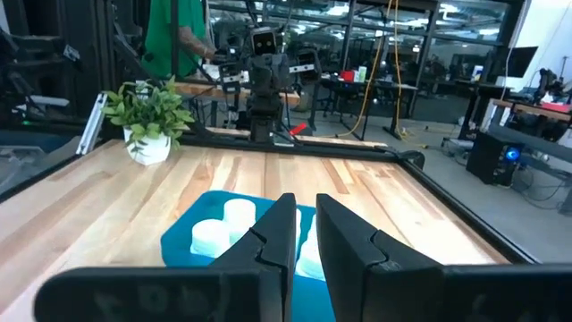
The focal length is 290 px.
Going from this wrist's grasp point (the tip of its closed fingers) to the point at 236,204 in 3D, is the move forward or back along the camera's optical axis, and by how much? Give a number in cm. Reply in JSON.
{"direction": "forward", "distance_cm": 21.5}

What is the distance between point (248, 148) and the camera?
72.8cm

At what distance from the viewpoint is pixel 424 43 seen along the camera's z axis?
416.2 cm

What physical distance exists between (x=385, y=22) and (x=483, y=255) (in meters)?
4.234

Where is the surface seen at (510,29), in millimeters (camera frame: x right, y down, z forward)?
(3133, -1792, 3970)

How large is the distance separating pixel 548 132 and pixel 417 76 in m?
1.838

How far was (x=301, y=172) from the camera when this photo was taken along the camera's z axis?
641 millimetres

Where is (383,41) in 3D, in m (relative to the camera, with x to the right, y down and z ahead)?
(1.381, -1.632, 3.996)

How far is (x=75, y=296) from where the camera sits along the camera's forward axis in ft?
0.111

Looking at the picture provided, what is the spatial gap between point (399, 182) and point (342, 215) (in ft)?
1.979

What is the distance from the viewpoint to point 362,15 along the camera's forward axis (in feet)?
12.902

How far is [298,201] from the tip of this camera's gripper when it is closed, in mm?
406

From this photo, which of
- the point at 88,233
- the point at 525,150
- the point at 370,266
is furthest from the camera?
the point at 525,150

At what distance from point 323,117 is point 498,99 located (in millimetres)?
2081

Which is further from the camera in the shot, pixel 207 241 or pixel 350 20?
pixel 350 20

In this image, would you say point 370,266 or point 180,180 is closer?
point 370,266

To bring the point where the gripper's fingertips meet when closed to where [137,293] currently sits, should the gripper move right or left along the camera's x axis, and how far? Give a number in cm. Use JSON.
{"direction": "left", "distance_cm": 2.8}

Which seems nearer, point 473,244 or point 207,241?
point 207,241

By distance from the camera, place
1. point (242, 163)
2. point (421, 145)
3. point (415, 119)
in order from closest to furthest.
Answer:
point (242, 163)
point (421, 145)
point (415, 119)

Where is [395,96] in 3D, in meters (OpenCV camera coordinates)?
(1.573, -0.899, 4.087)

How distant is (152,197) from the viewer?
1.532 ft

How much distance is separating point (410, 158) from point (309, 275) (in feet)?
1.928

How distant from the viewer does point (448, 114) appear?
4503mm

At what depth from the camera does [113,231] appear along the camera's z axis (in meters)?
0.376

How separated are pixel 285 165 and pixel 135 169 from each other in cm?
31.0

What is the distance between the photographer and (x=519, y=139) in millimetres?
2756

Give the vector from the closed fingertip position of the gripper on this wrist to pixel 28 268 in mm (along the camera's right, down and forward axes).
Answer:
(-282, 97, 196)
